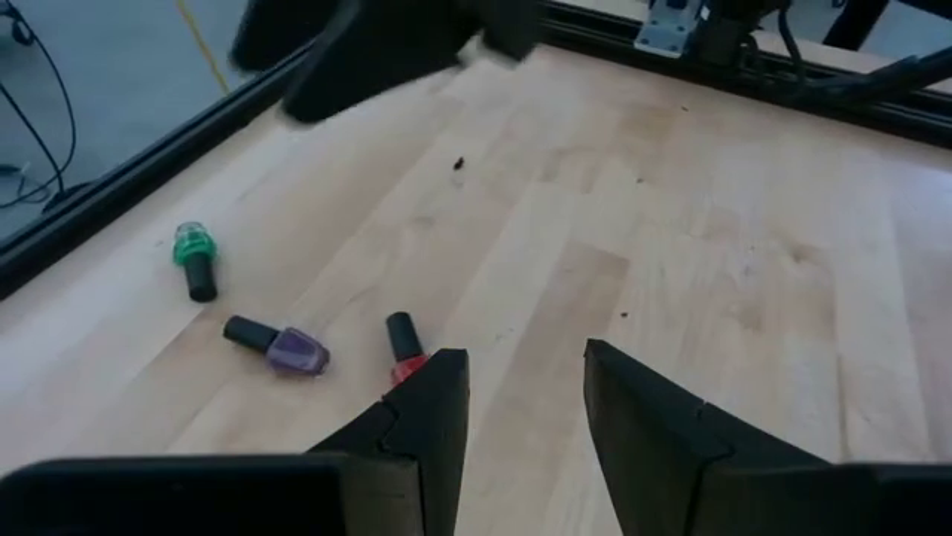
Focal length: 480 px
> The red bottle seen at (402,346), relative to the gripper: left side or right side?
The red bottle seen at (402,346)? left.
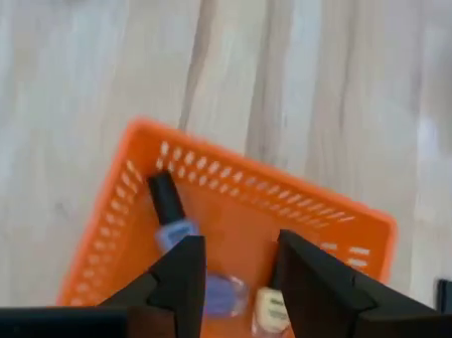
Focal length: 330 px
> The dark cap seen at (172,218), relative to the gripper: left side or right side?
The dark cap seen at (172,218)? left.
